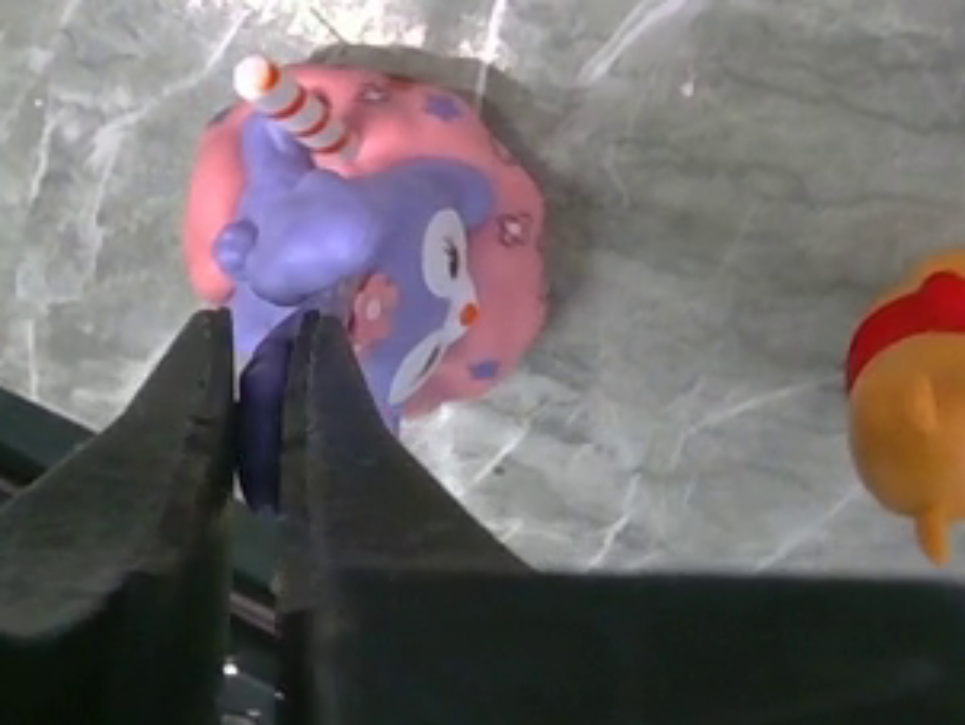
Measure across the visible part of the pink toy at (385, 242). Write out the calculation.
Physical size: about 6.0 cm
Opposite edges: (199, 163), (546, 311)
Size in pixels = sqrt((546 - 199)^2 + (311 - 163)^2) = 377 px
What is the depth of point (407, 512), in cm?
8.7
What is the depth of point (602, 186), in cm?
20.6
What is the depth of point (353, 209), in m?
0.169
